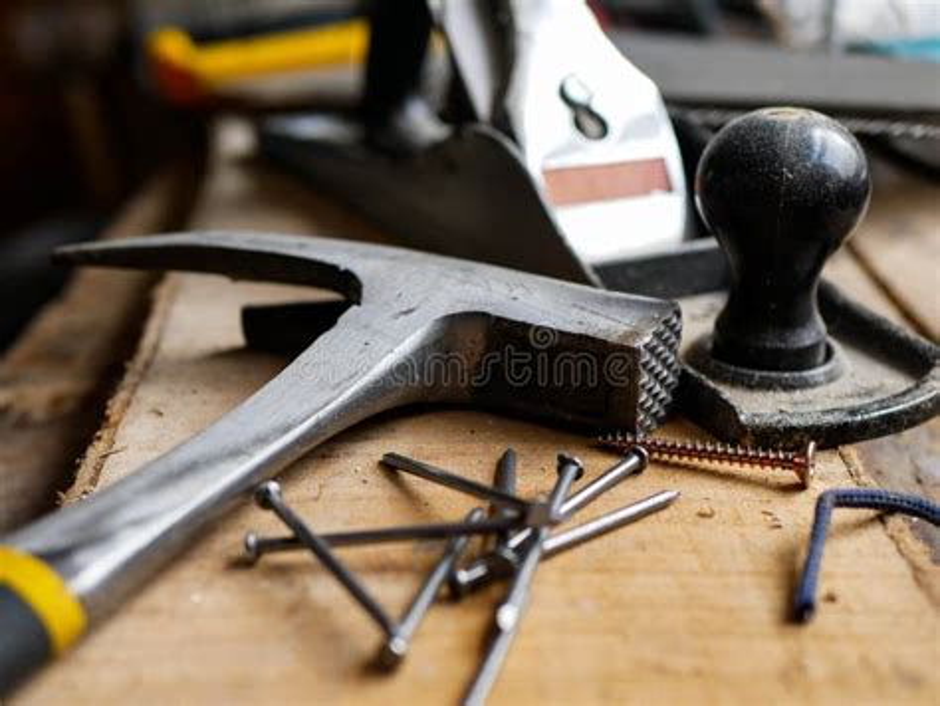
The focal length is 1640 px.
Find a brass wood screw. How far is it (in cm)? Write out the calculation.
Position in the image: (718, 453)
Edge pixels: (599, 439), (814, 465)
Size in the image = √((814 − 599)² + (465 − 439)²) = 217 px
Real size ≈ 4.6 cm
Depth = focal length × real size / size in the image = 1640 × 4.6 / 217 = 34.8 cm
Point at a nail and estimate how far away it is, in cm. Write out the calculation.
Position in the image: (381, 536)
Edge pixels: (244, 548), (520, 522)
Size in the image = √((520 − 244)² + (548 − 522)²) = 277 px
Real size ≈ 5.4 cm
Depth = focal length × real size / size in the image = 1640 × 5.4 / 277 = 32.0 cm
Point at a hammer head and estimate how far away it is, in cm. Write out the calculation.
Position in the image: (449, 328)
Edge pixels: (62, 250), (675, 381)
Size in the image = √((675 − 62)² + (381 − 250)²) = 627 px
Real size ≈ 14.0 cm
Depth = focal length × real size / size in the image = 1640 × 14.0 / 627 = 36.6 cm
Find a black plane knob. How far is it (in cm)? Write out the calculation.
Position in the image: (778, 229)
Edge pixels: (766, 369), (790, 108)
Size in the image = √((790 − 766)² + (369 − 108)²) = 262 px
Real size ≈ 5.8 cm
Depth = focal length × real size / size in the image = 1640 × 5.8 / 262 = 36.3 cm
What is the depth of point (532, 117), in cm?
44.3
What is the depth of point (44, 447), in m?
0.42
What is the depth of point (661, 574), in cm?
32.0
